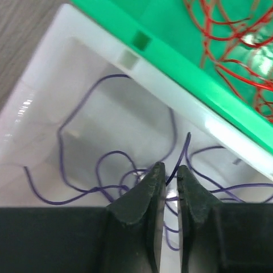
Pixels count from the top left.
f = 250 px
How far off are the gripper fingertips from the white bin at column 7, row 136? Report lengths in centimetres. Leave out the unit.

8.6

